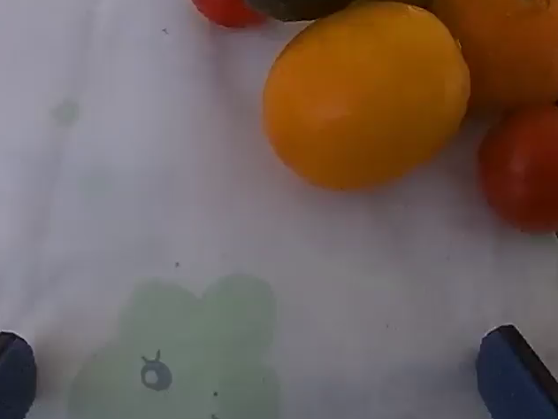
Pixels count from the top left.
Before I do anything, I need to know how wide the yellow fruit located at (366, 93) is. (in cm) 4.2 cm
